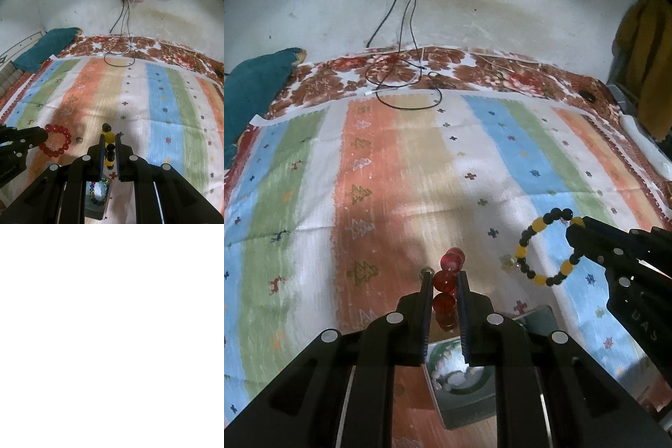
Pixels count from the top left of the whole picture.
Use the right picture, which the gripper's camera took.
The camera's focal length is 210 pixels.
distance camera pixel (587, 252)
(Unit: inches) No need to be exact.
That's 5in.
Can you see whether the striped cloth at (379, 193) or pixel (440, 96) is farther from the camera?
I'd go with pixel (440, 96).
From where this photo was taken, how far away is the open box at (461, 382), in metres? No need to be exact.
Depth: 0.19m.
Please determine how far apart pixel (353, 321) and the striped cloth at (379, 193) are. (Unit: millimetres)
~195mm
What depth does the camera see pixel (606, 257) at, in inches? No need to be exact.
I'd say 4in.
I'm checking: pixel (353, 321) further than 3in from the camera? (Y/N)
Y
